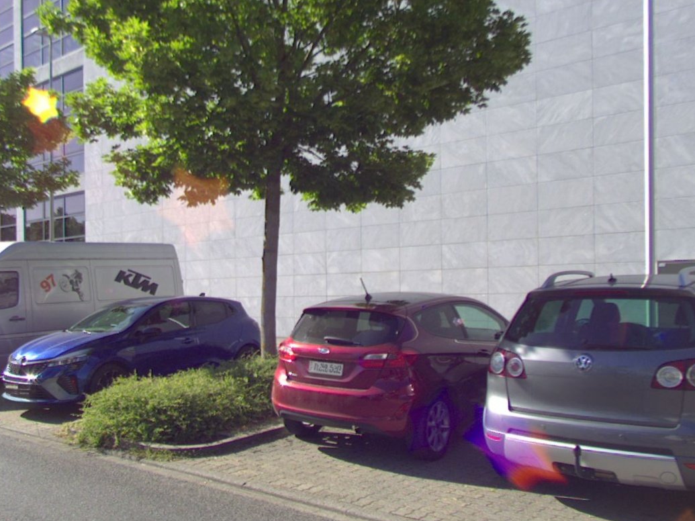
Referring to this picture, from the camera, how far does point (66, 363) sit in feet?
25.5

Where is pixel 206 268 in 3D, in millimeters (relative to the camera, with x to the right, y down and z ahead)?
(-4501, 226, 21036)

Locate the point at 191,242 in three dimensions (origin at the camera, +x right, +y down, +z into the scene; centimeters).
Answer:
(-512, -59, 2158)

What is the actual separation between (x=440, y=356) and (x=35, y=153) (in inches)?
410

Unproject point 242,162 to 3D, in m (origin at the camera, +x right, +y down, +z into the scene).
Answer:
(-1.21, -1.09, 7.63)

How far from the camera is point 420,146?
9.72 meters

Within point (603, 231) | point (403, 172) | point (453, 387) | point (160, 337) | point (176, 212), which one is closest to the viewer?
point (453, 387)

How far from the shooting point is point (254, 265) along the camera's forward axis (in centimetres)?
1995

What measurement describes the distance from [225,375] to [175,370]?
0.68 meters

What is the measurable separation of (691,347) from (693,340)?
6cm

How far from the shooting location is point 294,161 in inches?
359

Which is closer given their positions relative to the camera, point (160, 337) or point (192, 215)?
point (160, 337)

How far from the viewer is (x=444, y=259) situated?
16586 millimetres

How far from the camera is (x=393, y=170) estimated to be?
8438 millimetres

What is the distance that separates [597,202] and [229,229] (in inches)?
418

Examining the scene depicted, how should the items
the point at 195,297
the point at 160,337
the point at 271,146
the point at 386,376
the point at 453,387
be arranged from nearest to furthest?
1. the point at 386,376
2. the point at 453,387
3. the point at 271,146
4. the point at 160,337
5. the point at 195,297

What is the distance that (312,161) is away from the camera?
8.69m

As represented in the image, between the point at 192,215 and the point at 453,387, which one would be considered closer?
the point at 453,387

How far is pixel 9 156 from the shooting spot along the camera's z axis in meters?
12.8

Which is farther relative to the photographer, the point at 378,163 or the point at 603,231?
the point at 603,231

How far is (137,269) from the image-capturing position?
12356 millimetres

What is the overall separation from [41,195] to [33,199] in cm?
20

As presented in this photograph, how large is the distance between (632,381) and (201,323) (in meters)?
6.46
